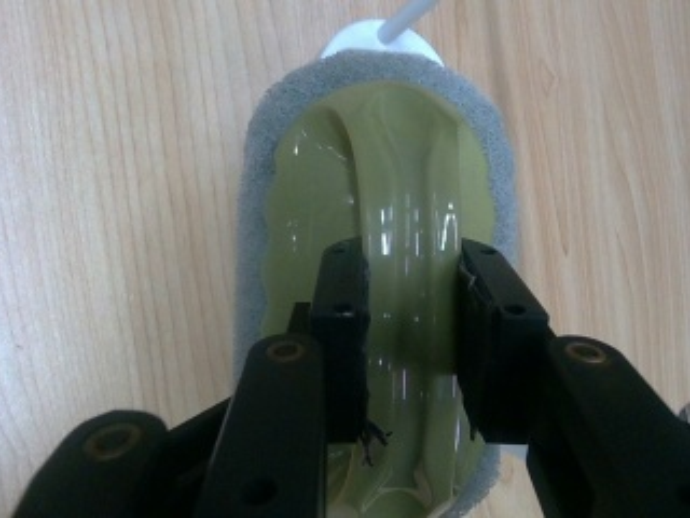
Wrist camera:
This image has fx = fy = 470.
Operator: Estimate how far the point at x=572, y=115 lies from the stand at x=380, y=35 in the physical scene.
[A] 100 mm [B] 143 mm
Robot: B
Operator: For this image, determine the depth of the stand at x=380, y=35.
[A] 293 mm [B] 429 mm [C] 200 mm [D] 137 mm
Robot: C
Operator: Need to know the nearer one: the point at x=180, y=352 or the scrubbing brush at x=380, y=203.
[A] the scrubbing brush at x=380, y=203 [B] the point at x=180, y=352
Robot: A
Operator: Please tell me the depth of the point at x=589, y=52 as seen from the camera.
[A] 562 mm [B] 283 mm
Robot: B
Operator: Of the point at x=210, y=273 and the point at x=650, y=365, which sits deeper in the scene?
[A] the point at x=650, y=365 [B] the point at x=210, y=273
Robot: A
Operator: How much is the distance from the point at x=650, y=365 to the scrubbing brush at x=380, y=203?
[A] 295 mm [B] 534 mm
Robot: A
